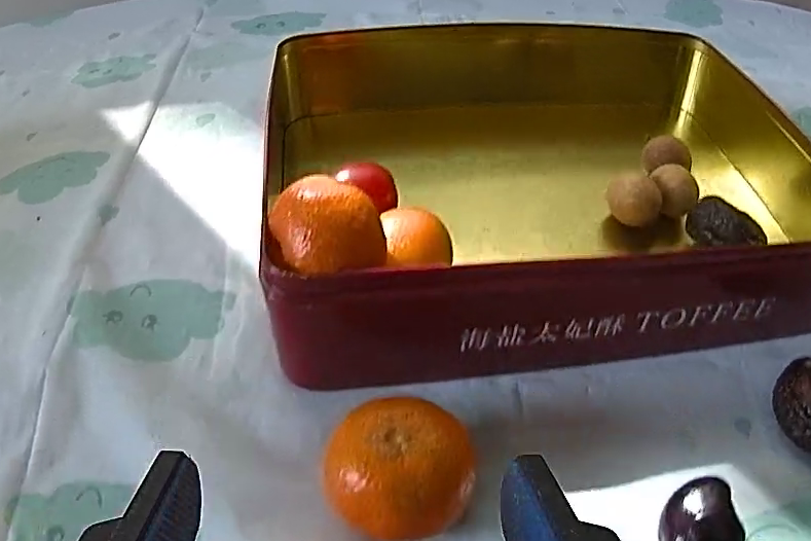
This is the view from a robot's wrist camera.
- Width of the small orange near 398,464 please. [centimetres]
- roughly 4 cm
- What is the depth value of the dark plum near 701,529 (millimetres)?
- Estimated at 147 mm.
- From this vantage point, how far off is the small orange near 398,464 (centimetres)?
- Estimated at 16 cm.
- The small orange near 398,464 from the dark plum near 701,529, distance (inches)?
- Approximately 3 in.
